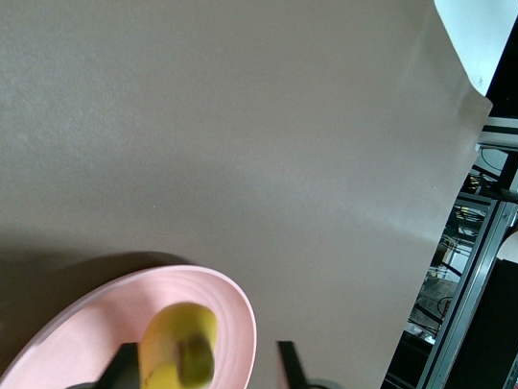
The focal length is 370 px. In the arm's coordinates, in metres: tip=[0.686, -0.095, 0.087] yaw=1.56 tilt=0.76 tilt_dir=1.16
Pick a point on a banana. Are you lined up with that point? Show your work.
Banana: at (163, 376)
Spot straight below the gripper: (179, 335)
Error right in the image ≈ -0.013 m
Error up in the image ≈ -0.016 m
Image right, in the arm's axes = (cos(yaw), sin(yaw)) = (cos(1.56), sin(1.56)) = (0.011, 1.000)
Image up, in the arm's axes = (-sin(yaw), cos(yaw)) = (-1.000, 0.011)
Move = error right * image right + error up * image up = -0.013 * (0.011, 1.000) + (-0.016) * (-1.000, 0.011) = (0.016, -0.013) m
New position = tip + move = (0.686, -0.095) + (0.016, -0.013) = (0.702, -0.108) m
Distance to move = sqrt(0.016^2 + (-0.013)^2) = 0.021 m
Lined up (within 0.02 m)? 0.021 >= 0.02, so no
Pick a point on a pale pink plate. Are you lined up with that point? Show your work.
Pale pink plate: at (76, 328)
Spot straight below the gripper: (179, 335)
Error right in the image ≈ -0.032 m
Error up in the image ≈ -0.009 m
Image right, in the arm's axes = (cos(yaw), sin(yaw)) = (cos(1.56), sin(1.56)) = (0.011, 1.000)
Image up, in the arm's axes = (-sin(yaw), cos(yaw)) = (-1.000, 0.011)
Move = error right * image right + error up * image up = -0.032 * (0.011, 1.000) + (-0.009) * (-1.000, 0.011) = (0.009, -0.032) m
New position = tip + move = (0.686, -0.095) + (0.009, -0.032) = (0.695, -0.127) m
Distance to move = sqrt(0.009^2 + (-0.032)^2) = 0.033 m
Lined up (within 0.02 m)? 0.033 >= 0.02, so no
